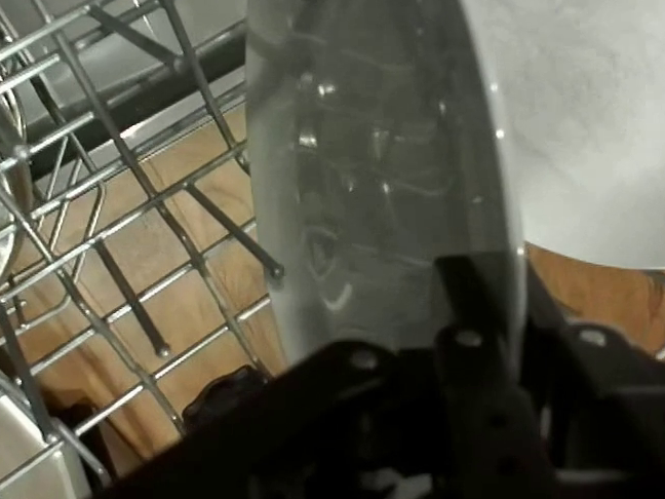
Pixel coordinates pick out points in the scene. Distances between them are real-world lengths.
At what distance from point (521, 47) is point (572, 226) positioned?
0.270 ft

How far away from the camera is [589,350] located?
12.4cm

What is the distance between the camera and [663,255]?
27.6cm

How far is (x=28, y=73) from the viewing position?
0.853 feet

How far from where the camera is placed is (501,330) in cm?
14.6

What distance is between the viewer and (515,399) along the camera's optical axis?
103mm

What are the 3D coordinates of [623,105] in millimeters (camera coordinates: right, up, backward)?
(98, 49, -249)

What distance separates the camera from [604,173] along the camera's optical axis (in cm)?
27.6

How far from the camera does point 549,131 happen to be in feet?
0.92

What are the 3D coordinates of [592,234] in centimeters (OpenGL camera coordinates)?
(10.5, 0.6, -30.0)

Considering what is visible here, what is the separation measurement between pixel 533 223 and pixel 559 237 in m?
0.01

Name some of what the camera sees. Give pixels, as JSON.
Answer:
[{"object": "white dinner plate", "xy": [380, 121]}]

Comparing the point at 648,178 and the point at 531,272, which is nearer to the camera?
the point at 531,272

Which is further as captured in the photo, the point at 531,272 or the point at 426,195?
the point at 426,195

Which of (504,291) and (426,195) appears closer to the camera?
(504,291)

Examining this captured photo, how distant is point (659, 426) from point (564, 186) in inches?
8.35

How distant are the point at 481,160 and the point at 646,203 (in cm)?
14.0

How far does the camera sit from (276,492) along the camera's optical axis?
0.325 feet
